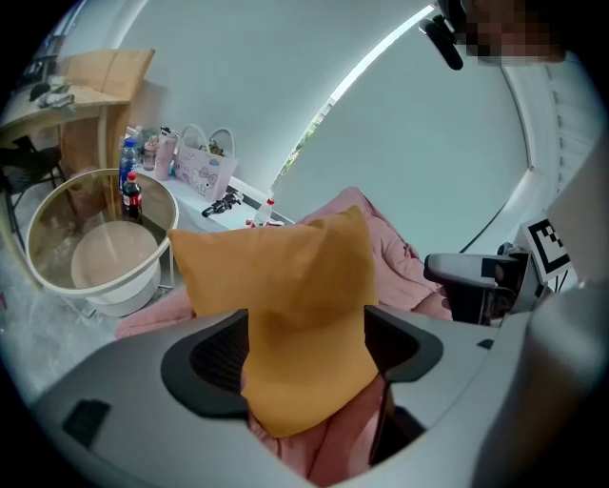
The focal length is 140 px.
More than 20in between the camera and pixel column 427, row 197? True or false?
True
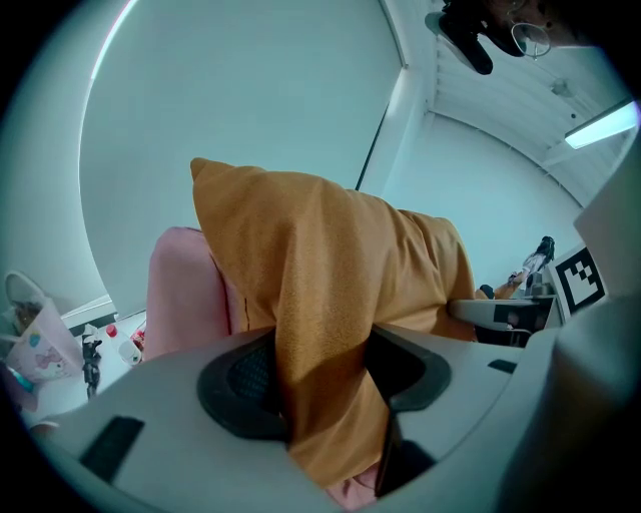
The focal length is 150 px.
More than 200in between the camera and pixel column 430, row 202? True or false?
False
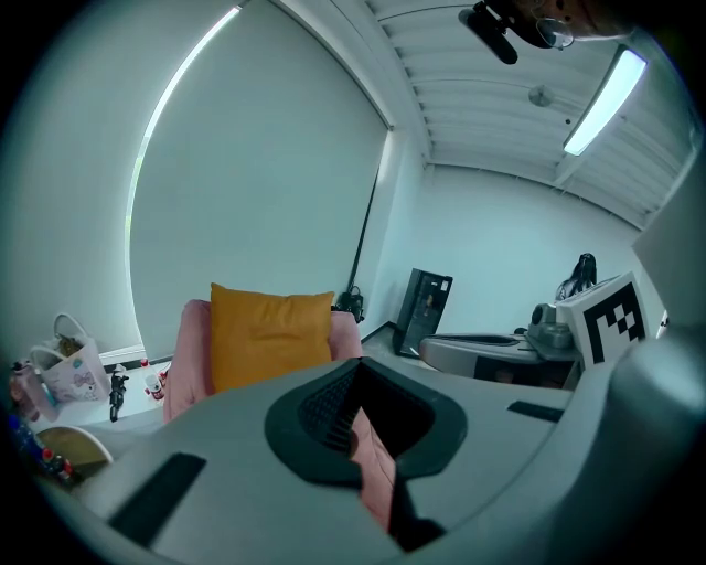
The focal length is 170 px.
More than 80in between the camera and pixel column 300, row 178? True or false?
False
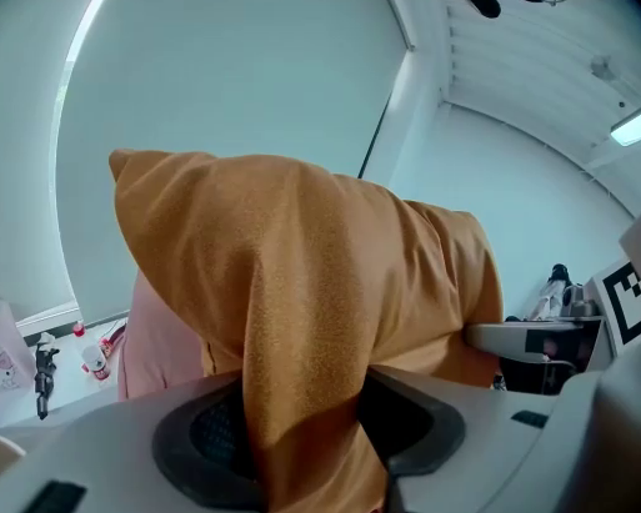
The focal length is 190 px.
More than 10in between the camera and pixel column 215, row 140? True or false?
True
